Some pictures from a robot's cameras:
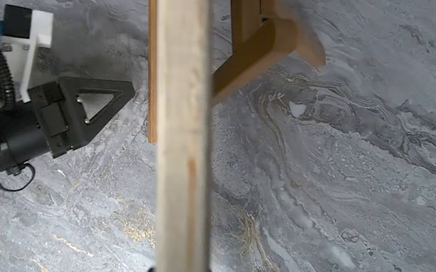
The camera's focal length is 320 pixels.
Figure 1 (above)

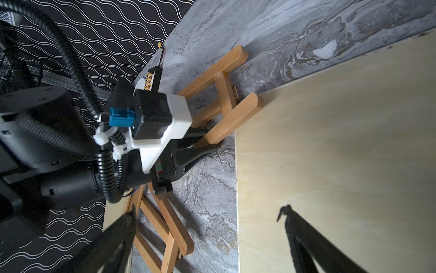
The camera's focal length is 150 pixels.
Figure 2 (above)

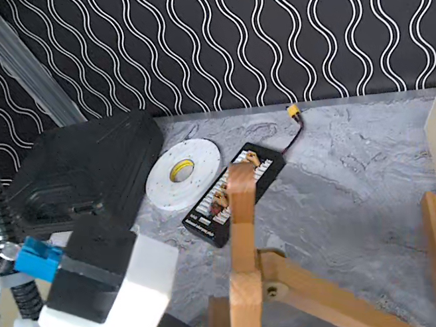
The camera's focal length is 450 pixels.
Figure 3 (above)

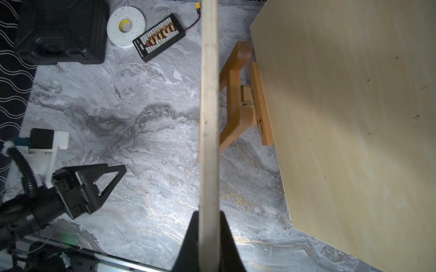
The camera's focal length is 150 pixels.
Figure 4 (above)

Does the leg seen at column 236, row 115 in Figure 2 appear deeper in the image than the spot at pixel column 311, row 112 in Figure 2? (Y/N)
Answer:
Y
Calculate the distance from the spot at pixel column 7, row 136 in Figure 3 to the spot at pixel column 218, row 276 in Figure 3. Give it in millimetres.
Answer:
The distance is about 505 mm.
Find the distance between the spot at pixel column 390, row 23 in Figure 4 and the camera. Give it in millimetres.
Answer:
165 mm.
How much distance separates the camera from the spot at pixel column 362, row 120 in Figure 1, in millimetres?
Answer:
Maybe 432 mm.
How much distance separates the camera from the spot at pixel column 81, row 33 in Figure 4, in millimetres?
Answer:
That's 398 mm.
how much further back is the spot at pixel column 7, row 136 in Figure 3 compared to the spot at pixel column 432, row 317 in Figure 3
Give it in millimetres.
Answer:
It's 459 mm farther away.
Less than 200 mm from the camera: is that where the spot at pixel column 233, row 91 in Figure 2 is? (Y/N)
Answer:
N
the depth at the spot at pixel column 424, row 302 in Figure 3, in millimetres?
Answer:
Roughly 396 mm.
